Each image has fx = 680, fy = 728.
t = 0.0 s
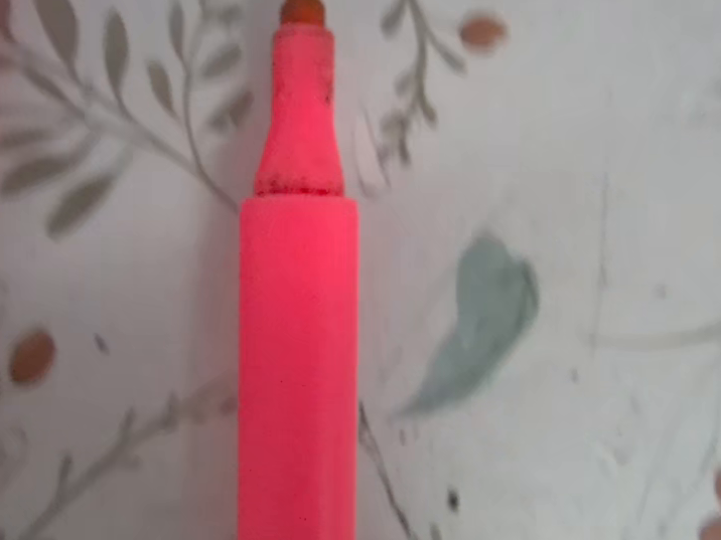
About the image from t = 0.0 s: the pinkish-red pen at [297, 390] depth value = 8 cm
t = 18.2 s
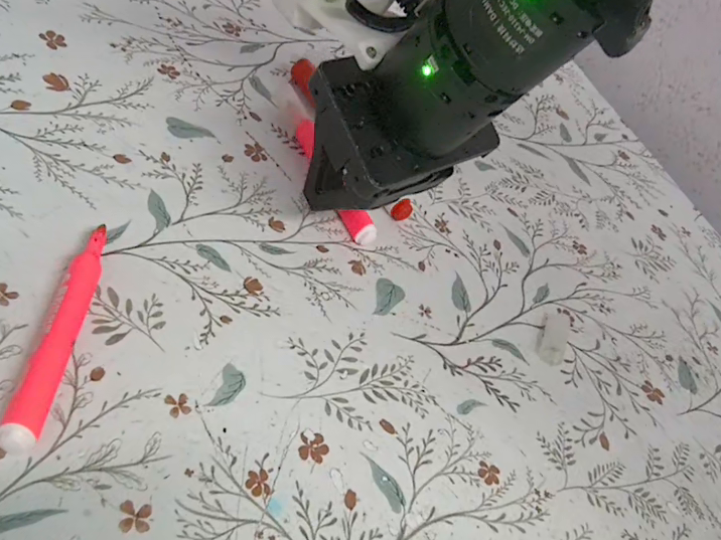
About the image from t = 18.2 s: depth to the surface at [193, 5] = 53 cm
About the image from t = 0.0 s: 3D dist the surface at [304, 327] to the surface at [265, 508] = 2 cm
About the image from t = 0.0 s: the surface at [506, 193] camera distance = 10 cm
